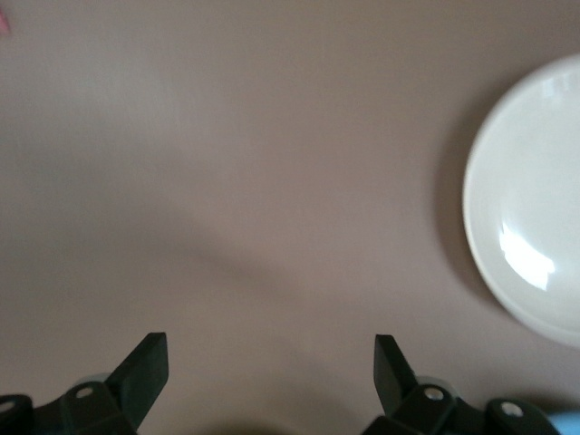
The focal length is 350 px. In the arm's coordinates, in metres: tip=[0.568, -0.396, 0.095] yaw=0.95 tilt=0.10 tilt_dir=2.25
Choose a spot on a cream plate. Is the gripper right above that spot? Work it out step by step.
Cream plate: pixel (535, 208)
Going straight down, the gripper lands at: (276, 304)
Gap right in the picture: about 0.194 m
Gap up in the picture: about 0.067 m
Picture right, in the arm's axes = (cos(yaw), sin(yaw)) = (cos(0.95), sin(0.95)) = (0.582, 0.813)
Picture up, in the arm's axes = (-sin(yaw), cos(yaw)) = (-0.813, 0.582)
Move = gap right * picture right + gap up * picture up = 0.194 * (0.582, 0.813) + 0.067 * (-0.813, 0.582) = (0.058, 0.197) m
Target = tip + move = (0.568, -0.396) + (0.058, 0.197) = (0.626, -0.199) m
Length of the move = sqrt(0.058^2 + 0.197^2) = 0.205 m
Lined up (within 0.02 m)? 0.205 >= 0.02, so no
